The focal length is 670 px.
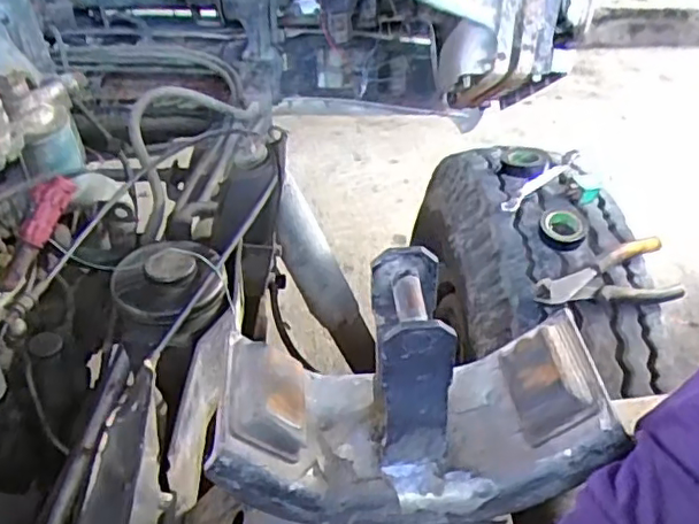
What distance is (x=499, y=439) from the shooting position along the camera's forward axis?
15.00 inches

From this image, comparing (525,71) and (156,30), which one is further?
(156,30)

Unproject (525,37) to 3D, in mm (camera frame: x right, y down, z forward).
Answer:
(266, -339, 1007)

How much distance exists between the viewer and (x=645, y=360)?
0.662 metres

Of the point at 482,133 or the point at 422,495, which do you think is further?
the point at 482,133

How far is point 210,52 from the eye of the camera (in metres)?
1.243

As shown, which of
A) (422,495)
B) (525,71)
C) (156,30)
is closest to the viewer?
(422,495)

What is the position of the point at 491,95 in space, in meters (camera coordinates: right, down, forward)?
(0.250, -0.292, 1.176)

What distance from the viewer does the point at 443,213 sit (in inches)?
34.87

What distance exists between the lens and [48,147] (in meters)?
0.649

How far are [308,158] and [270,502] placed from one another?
144.4 centimetres

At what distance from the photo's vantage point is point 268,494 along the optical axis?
0.349 m

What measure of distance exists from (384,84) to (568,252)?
77.5 cm

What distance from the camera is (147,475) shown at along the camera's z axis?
0.516 meters

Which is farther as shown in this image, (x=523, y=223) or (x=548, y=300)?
(x=523, y=223)

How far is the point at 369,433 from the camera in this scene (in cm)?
39.2

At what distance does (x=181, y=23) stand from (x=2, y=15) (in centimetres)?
52.6

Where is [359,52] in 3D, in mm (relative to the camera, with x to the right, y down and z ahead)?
(21, -455, 1448)

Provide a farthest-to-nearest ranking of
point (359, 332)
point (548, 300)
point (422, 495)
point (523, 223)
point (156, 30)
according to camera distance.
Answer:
point (156, 30) → point (359, 332) → point (523, 223) → point (548, 300) → point (422, 495)

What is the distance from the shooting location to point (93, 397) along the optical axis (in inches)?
32.72

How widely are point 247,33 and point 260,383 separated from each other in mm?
1024

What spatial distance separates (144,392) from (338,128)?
1.332 m

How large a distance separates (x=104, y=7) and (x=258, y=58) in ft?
0.931
